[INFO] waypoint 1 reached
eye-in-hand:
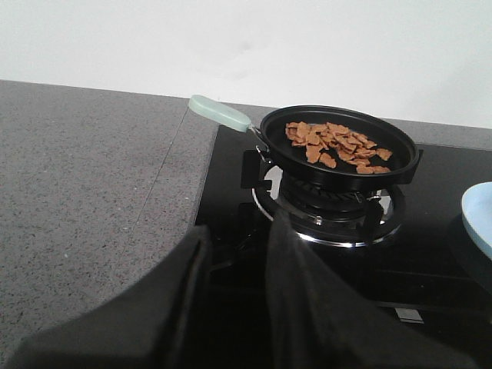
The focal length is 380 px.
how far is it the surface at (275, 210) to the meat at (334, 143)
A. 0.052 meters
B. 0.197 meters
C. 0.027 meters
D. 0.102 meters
D. 0.102 meters
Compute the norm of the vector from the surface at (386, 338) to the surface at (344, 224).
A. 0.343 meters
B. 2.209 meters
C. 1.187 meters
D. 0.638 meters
A. 0.343 meters
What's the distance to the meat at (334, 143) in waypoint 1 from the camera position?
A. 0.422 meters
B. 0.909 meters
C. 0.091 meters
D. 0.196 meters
A. 0.422 meters
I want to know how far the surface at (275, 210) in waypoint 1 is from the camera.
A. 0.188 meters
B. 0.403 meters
B. 0.403 meters
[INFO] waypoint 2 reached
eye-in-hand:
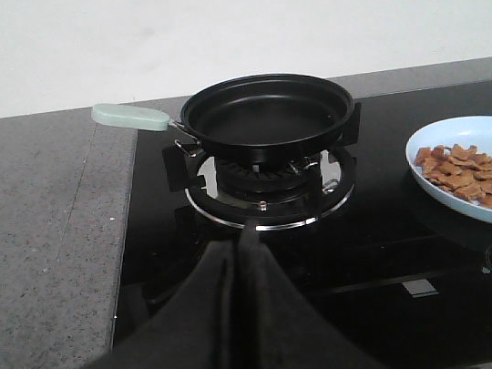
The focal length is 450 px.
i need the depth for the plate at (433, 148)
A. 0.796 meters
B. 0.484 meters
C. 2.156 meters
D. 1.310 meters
B. 0.484 meters
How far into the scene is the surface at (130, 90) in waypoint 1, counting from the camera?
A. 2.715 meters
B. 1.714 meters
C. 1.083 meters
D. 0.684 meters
D. 0.684 meters
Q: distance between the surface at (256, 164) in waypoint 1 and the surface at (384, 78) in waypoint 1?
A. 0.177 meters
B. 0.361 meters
B. 0.361 meters
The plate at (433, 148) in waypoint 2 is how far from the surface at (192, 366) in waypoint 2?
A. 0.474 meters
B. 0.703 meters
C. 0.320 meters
A. 0.474 meters
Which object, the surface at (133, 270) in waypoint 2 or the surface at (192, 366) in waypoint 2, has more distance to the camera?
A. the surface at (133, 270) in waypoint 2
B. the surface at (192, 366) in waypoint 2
A. the surface at (133, 270) in waypoint 2
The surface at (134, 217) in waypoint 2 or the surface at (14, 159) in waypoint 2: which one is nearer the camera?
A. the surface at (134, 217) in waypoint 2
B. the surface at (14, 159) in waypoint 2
A. the surface at (134, 217) in waypoint 2
